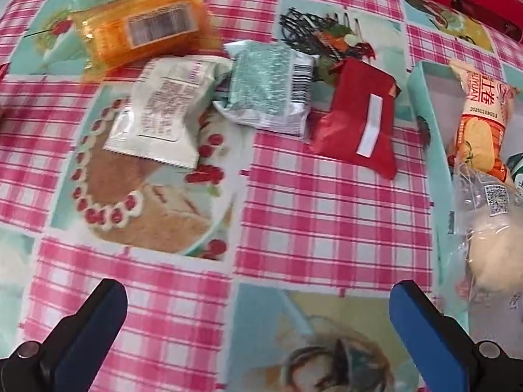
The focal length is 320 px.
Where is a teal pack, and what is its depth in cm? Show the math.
Pixel: (271, 88)
Edge pixels: (230, 77), (311, 94)
Size in the image = √((311 - 230)² + (94 - 77)²) = 83 px
Physical size ≈ 5.1 cm
Depth = focal length · physical size / size in the image = 320 · 5.1 / 83 = 19.7 cm
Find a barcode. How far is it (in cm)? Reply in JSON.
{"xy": [146, 26], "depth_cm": 19.0}
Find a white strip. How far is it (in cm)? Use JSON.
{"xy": [370, 127], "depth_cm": 18.4}
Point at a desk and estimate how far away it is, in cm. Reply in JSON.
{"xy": [310, 199], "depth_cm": 19.0}
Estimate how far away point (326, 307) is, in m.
0.165
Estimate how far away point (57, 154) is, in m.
0.189
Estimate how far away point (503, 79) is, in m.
0.247
